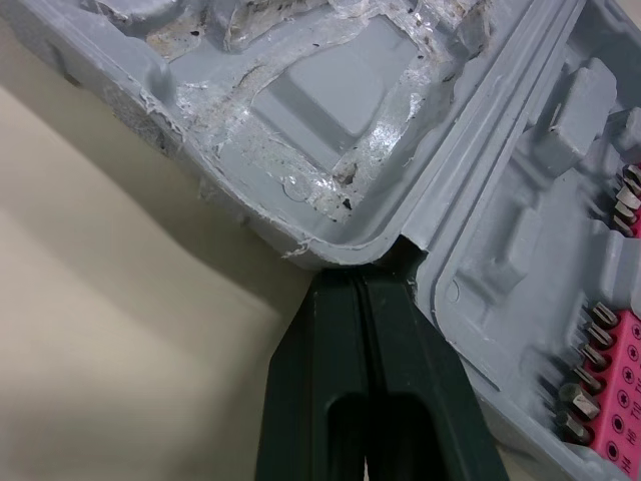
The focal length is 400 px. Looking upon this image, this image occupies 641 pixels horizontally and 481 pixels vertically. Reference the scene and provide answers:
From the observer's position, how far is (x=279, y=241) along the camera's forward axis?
3.28 inches

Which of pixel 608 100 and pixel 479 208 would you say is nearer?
pixel 479 208

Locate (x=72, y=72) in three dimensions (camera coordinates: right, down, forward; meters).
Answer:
(-0.051, -0.036, 0.082)

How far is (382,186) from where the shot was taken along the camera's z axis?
10.5 centimetres

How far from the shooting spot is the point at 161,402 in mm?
78

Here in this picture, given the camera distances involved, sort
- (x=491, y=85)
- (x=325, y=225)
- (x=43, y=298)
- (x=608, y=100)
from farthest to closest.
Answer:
(x=608, y=100), (x=491, y=85), (x=325, y=225), (x=43, y=298)

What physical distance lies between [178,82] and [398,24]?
81mm

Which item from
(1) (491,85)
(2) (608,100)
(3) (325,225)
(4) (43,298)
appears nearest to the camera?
(4) (43,298)

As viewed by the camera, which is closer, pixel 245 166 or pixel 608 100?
pixel 245 166

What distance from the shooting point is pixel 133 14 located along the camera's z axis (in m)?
0.088

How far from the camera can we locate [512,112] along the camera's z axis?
121mm

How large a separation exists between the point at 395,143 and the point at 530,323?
6.8 centimetres

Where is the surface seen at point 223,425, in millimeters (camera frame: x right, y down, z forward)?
(-19, 38, 81)

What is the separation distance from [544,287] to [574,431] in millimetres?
42

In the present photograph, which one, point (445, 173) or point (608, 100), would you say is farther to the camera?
point (608, 100)

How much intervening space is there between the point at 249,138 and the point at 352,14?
61mm

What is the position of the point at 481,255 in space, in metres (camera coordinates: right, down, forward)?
(0.048, 0.003, 0.114)

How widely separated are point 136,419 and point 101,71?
6.7cm

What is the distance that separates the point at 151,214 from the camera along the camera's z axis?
88mm

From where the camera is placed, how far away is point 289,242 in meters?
0.081

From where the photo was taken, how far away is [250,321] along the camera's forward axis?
0.294 ft

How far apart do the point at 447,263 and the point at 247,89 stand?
0.065 m

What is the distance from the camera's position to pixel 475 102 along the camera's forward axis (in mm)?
117
